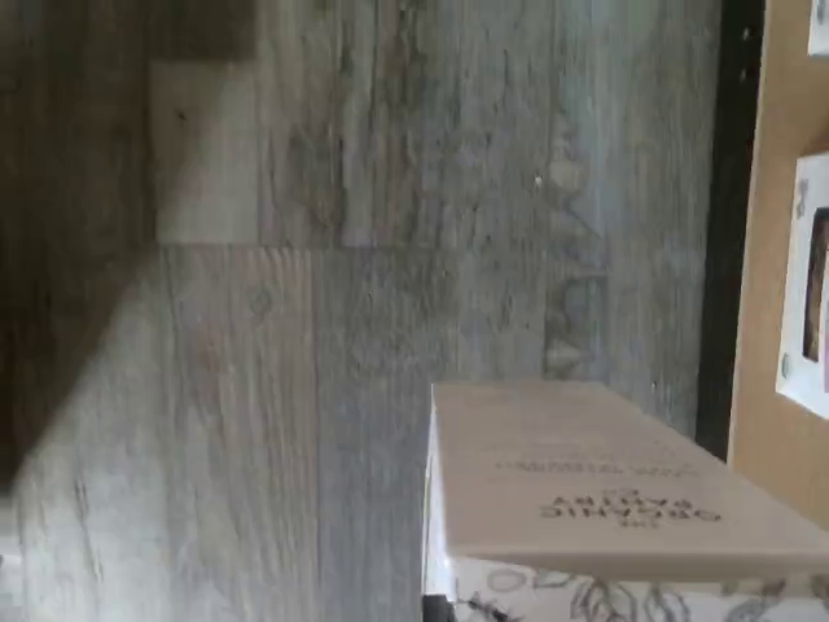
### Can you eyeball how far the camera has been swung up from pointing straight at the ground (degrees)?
8

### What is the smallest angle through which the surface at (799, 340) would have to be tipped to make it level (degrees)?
87

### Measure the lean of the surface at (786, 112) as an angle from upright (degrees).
83

